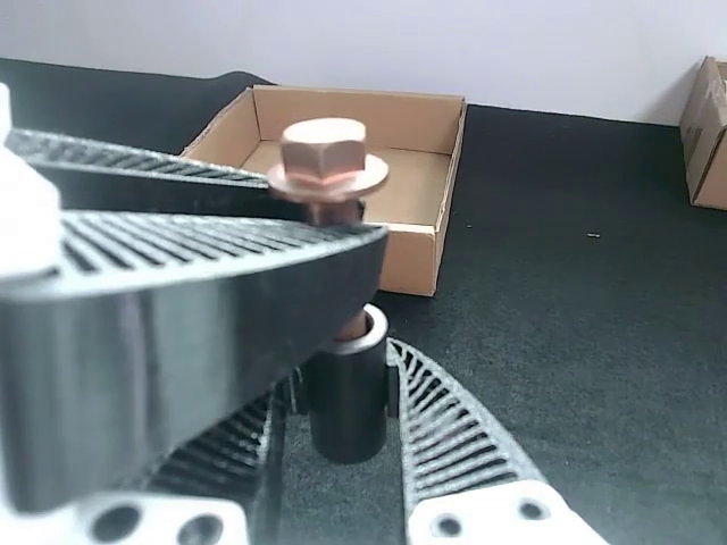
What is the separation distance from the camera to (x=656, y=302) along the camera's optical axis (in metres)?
0.256

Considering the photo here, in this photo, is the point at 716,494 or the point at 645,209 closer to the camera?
the point at 716,494

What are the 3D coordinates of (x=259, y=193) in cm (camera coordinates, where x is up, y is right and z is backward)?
(1.3, -1.8, -9.5)

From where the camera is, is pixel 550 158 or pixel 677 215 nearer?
pixel 677 215

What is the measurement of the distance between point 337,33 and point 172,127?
157mm

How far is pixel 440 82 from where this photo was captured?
0.428 meters

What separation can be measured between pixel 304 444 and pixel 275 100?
25.3cm

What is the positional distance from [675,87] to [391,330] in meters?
0.294

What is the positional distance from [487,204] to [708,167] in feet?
0.405

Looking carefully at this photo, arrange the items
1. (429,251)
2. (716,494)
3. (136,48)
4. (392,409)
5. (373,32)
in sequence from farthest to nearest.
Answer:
(136,48) > (373,32) > (429,251) > (716,494) > (392,409)

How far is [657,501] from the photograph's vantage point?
0.186 meters

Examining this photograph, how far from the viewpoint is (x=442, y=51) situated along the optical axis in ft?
1.354

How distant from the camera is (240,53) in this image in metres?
0.473

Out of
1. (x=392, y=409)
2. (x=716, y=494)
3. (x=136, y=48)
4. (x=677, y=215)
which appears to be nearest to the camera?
(x=392, y=409)

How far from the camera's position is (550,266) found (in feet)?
0.917

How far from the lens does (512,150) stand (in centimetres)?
37.5

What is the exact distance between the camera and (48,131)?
0.428 m

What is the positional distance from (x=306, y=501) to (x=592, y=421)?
0.118 m

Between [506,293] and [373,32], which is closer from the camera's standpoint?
[506,293]

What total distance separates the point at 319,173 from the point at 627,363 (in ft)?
0.662

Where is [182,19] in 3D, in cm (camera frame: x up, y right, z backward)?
(22.2, -16.0, -46.9)

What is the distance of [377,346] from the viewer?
113 mm

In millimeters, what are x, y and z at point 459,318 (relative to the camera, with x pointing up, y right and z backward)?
(-27, 50, -256)
